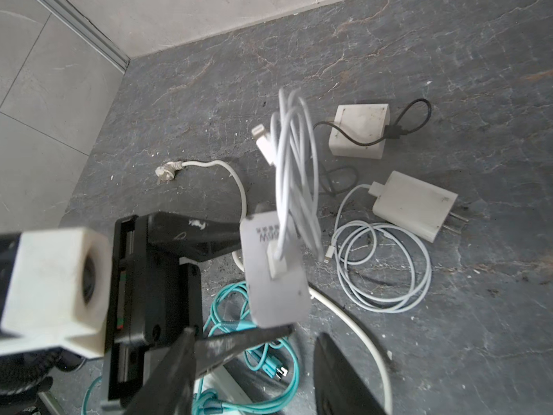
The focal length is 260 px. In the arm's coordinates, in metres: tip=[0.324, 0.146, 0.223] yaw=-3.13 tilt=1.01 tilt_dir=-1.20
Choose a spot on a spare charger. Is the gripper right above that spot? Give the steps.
Spare charger: at (416, 204)
Where the gripper would land: (352, 331)
Gap right in the image ≈ 0.078 m
Gap up in the image ≈ 0.103 m
Image right, in the arm's axes = (cos(yaw), sin(yaw)) = (cos(-3.13), sin(-3.13)) = (-1.000, -0.012)
Image up, in the arm's axes = (-sin(yaw), cos(yaw)) = (0.012, -1.000)
Move = gap right × image right + gap up × image up = 0.078 × (-1.000, -0.012) + 0.103 × (0.012, -1.000) = (-0.077, -0.104) m
Target = tip + move = (0.324, 0.146) + (-0.077, -0.104) = (0.247, 0.042) m
Length of the move = √((-0.077)² + (-0.104)²) = 0.129 m
Lined up (within 0.02 m)? 0.129 ≥ 0.02, so no
